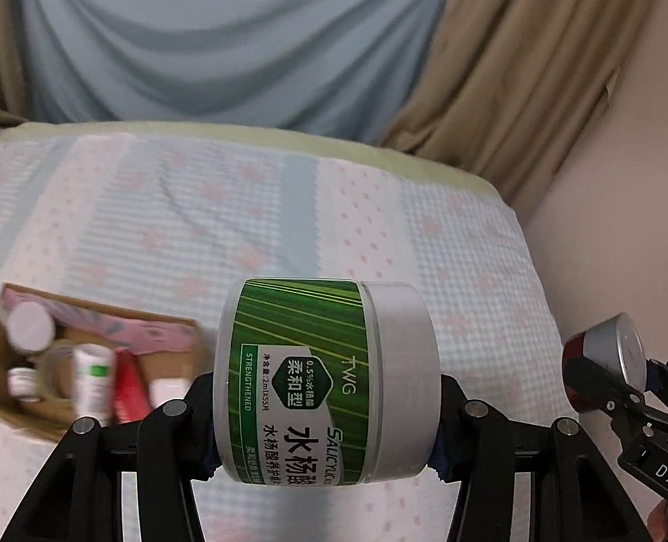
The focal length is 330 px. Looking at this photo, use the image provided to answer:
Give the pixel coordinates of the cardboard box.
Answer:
[8,405]

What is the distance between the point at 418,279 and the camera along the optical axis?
1.792ft

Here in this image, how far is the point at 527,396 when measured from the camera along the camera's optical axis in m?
0.463

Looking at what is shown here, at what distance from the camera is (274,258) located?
1.625ft

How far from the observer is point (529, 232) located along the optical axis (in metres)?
0.888

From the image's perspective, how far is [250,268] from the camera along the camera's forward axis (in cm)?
47.5

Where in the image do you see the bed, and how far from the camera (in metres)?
(220,215), 0.518 metres

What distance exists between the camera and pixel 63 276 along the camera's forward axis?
39.4 centimetres

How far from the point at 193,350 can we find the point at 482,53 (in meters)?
0.838

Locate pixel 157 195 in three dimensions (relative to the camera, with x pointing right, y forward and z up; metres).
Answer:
(-0.315, 0.509, 0.136)

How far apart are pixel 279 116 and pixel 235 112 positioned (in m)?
0.130

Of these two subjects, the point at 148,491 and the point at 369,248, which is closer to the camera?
the point at 148,491

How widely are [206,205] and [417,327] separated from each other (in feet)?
1.685

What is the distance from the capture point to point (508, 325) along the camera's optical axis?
0.544 metres

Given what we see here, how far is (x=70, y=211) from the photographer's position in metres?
0.452

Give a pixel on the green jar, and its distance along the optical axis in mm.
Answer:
(321, 389), 76 mm

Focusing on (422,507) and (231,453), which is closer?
(231,453)

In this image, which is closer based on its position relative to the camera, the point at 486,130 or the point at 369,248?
the point at 369,248

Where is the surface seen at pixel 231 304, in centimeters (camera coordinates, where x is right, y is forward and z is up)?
(-2.9, 8.9, -1.0)

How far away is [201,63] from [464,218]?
2.578 ft
